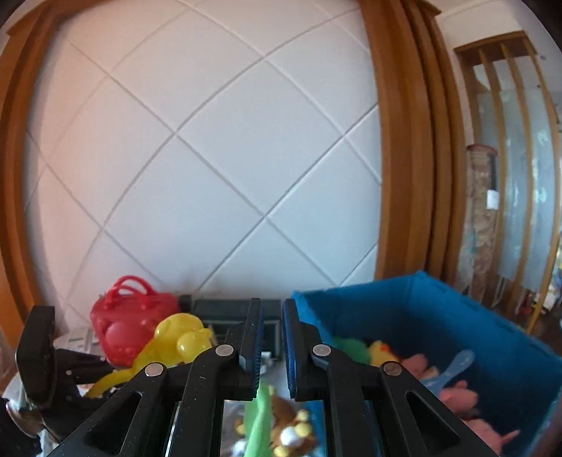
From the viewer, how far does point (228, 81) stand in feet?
2.161

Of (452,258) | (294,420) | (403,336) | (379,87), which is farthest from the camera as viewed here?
(452,258)

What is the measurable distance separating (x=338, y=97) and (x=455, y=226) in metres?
0.746

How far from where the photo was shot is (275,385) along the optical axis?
53.7cm

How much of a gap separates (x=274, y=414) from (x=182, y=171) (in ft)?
2.347

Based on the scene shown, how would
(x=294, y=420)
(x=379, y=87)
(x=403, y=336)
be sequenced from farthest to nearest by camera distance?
1. (x=379, y=87)
2. (x=403, y=336)
3. (x=294, y=420)

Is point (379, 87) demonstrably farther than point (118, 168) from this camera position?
Yes

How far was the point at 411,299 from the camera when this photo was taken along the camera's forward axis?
22.80 inches

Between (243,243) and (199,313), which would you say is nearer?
(199,313)

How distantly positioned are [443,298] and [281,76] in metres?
0.857

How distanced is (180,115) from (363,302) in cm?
78.9

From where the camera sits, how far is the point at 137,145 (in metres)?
0.625

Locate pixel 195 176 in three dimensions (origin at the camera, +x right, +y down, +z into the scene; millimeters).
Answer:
(-273, -170, 696)

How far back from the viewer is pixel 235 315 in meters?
0.612

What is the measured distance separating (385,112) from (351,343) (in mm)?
763

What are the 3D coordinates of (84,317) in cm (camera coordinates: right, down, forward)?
(-82.3, 36.0, 65.1)

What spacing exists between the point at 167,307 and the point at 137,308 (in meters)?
0.088

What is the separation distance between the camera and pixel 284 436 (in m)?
0.313

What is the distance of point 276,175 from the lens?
758 mm

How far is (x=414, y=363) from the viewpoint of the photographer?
466 millimetres

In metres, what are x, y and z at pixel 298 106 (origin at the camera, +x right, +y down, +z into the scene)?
(0.062, -0.427, 0.731)

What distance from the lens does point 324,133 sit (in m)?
0.769

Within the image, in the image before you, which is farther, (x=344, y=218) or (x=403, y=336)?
(x=344, y=218)
